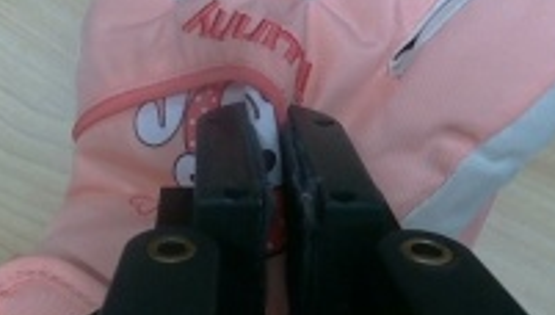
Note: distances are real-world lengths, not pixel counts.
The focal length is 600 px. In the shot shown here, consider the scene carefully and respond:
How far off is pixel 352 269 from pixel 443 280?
0.044ft

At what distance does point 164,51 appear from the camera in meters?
0.12

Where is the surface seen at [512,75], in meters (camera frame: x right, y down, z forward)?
(0.040, -0.014, 0.108)

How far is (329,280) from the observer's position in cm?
7.9

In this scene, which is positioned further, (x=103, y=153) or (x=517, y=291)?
(x=517, y=291)

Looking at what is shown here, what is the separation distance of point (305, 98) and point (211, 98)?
0.02 metres

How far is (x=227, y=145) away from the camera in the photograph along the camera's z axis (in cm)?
9.1

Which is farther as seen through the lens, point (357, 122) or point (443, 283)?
point (357, 122)

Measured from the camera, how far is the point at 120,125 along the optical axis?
0.12 metres

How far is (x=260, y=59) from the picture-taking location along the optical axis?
117mm

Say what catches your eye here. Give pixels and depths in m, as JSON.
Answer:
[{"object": "pink glove", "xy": [338, 6], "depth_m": 0.125}]

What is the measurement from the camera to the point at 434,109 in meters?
0.11

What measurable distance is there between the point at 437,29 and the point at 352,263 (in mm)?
58

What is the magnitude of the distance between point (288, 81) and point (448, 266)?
0.06 meters

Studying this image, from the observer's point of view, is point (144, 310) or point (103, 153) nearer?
point (144, 310)

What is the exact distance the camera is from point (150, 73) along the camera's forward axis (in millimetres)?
124

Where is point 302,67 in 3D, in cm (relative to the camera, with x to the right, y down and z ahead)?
(0.5, -1.8, 12.3)

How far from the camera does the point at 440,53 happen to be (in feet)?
0.37
